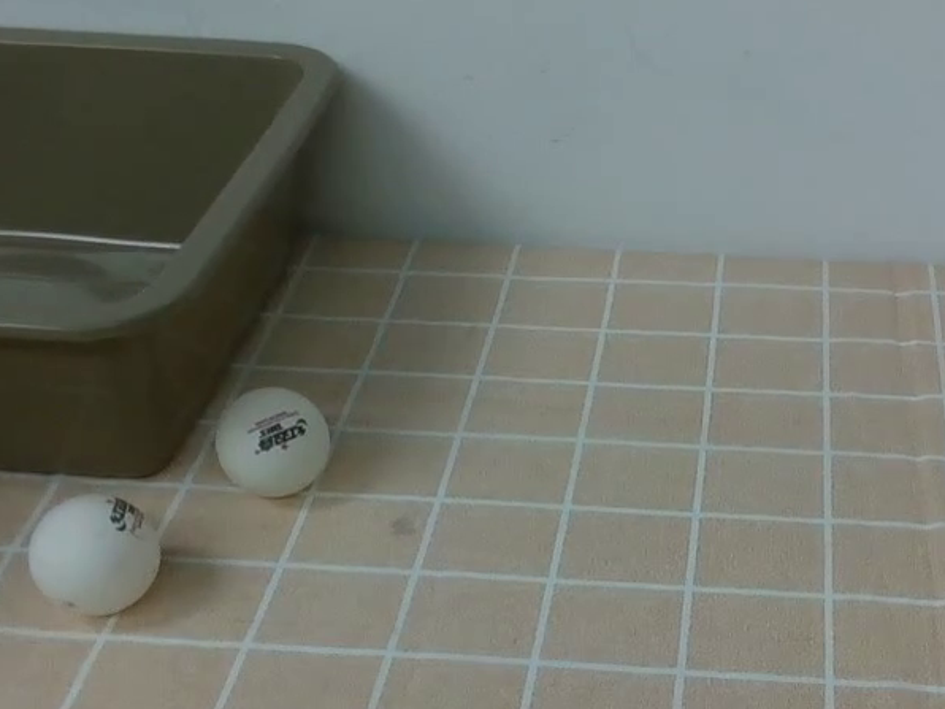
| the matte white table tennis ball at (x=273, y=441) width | 4.0 centimeters |
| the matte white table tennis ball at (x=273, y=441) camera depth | 50.8 centimeters |
